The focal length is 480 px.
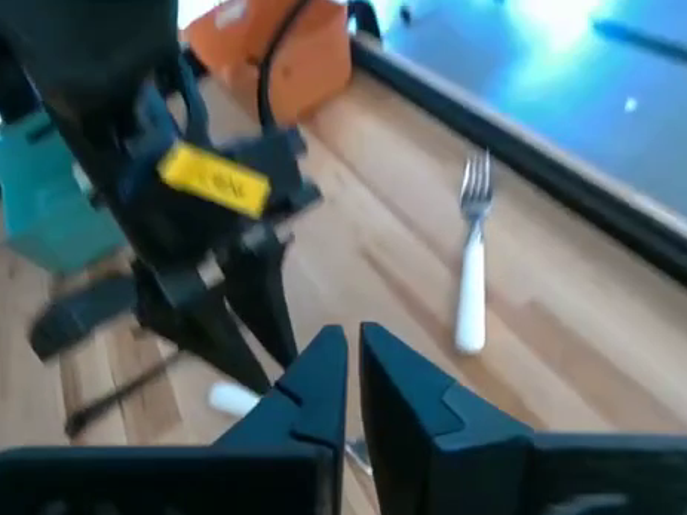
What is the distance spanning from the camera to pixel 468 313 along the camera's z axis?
1.076 feet

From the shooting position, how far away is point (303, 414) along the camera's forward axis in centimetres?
6.4

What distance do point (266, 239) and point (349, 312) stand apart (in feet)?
0.365

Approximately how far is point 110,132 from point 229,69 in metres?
0.447

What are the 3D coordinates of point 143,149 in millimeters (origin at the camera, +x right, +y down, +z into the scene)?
(-98, -53, 228)

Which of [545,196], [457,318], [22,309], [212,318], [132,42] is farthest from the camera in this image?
[22,309]

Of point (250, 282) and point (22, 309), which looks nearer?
point (250, 282)

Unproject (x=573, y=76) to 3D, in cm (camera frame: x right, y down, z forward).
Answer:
(80.1, -63.5, 175.0)

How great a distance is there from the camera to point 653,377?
0.932ft

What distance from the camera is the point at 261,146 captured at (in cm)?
21.7

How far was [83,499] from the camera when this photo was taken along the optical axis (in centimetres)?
3.4

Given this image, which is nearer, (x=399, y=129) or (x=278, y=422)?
(x=278, y=422)

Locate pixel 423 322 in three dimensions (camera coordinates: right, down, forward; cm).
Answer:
(5.5, 4.5, 34.0)

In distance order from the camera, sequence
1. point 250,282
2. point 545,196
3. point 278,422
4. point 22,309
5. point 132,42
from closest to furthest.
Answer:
1. point 278,422
2. point 132,42
3. point 250,282
4. point 545,196
5. point 22,309

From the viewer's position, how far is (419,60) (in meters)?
2.051

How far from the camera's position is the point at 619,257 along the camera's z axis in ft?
1.097

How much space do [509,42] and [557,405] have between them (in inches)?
78.73

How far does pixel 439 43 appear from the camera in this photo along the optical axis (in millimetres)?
2089

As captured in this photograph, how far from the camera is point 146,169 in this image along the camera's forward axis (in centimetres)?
22.4

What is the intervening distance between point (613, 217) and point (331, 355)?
32.0 centimetres

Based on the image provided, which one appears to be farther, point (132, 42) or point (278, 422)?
point (132, 42)

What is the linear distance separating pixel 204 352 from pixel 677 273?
0.960 feet

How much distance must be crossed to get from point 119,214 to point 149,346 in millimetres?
187
